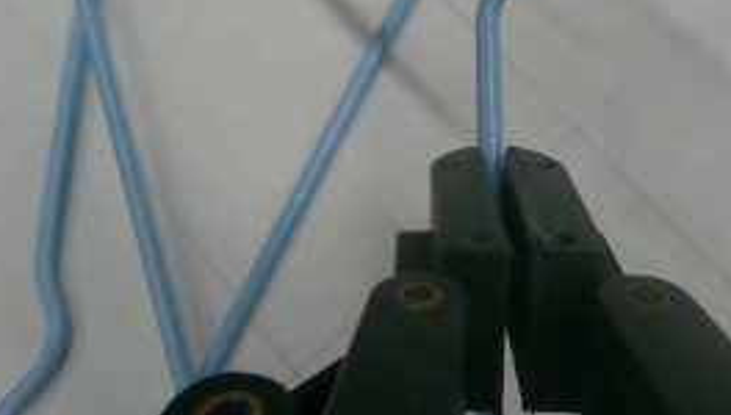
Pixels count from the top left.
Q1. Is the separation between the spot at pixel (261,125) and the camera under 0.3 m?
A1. Yes

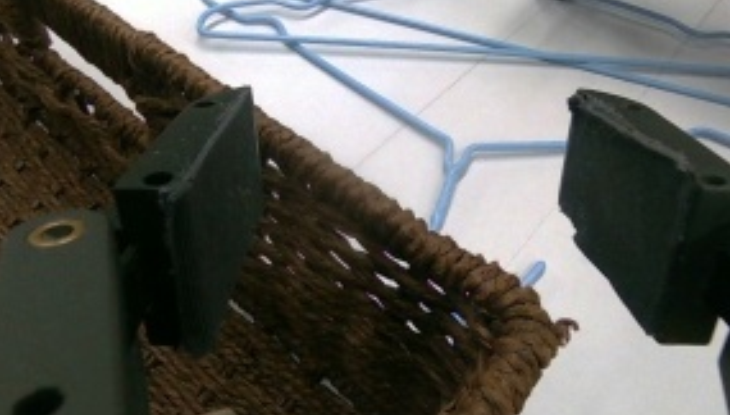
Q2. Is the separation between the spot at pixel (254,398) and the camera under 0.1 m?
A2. No

